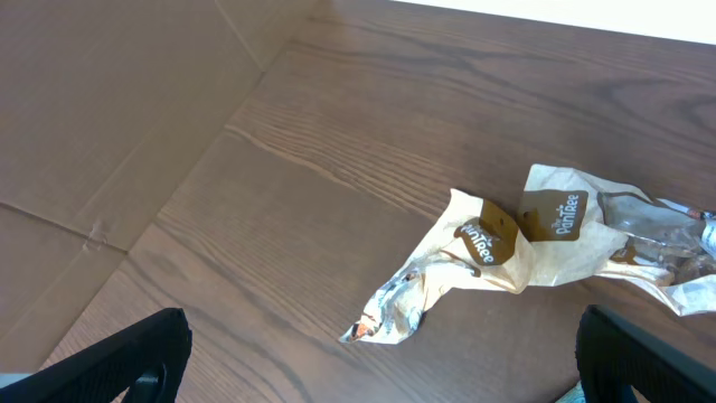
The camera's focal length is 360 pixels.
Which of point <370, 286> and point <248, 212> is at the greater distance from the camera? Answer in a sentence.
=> Given point <370, 286> and point <248, 212>, the farther one from the lens is point <248, 212>.
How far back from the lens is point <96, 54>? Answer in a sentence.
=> Looking through the camera, point <96, 54> is about 446 millimetres away.
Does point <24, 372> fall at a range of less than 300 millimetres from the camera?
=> No
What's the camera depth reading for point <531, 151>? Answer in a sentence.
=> Measured from the camera, point <531, 151> is 445 millimetres away.
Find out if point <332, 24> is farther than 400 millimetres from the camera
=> Yes
